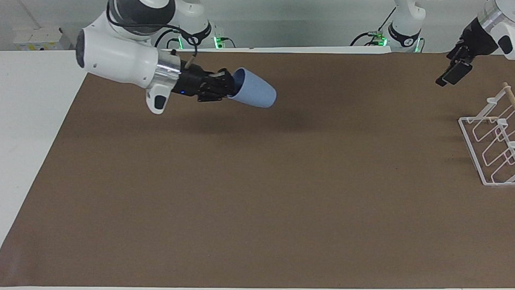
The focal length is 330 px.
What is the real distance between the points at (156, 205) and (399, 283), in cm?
65.5
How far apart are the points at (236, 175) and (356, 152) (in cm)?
36.4
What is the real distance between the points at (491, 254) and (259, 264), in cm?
58.5
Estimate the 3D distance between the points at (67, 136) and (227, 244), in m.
0.61
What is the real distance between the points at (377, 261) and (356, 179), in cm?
22.4
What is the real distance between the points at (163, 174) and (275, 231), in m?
0.36
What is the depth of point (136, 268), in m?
0.80
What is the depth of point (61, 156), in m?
0.97
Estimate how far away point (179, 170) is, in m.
0.96
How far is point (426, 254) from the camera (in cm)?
82.9
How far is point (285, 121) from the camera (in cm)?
106.1
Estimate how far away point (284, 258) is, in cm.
82.2
